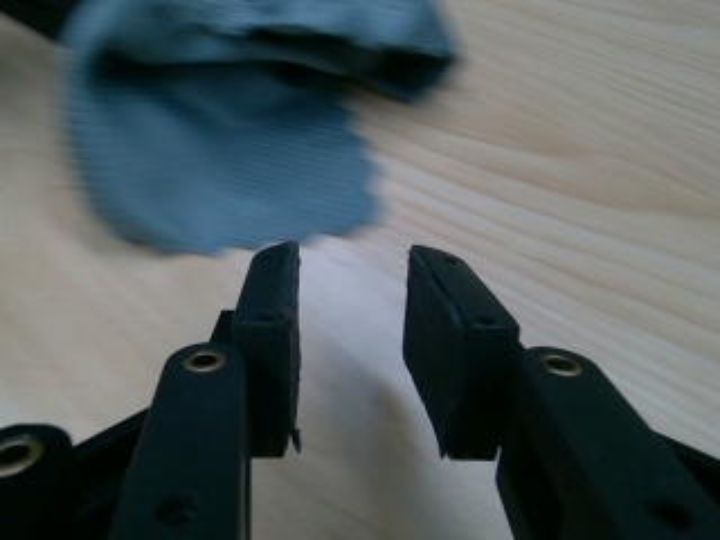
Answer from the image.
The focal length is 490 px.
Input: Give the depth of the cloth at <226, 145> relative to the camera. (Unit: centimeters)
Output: I'd estimate 16 centimeters.
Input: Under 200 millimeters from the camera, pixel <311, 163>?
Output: yes
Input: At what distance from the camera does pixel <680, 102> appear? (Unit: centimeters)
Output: That's 19 centimeters.
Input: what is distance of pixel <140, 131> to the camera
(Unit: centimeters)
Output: Approximately 15 centimeters.
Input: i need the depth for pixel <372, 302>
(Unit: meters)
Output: It's roughly 0.14 meters from the lens.
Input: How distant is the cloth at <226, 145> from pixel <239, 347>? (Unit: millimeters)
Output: About 110 millimeters apart.
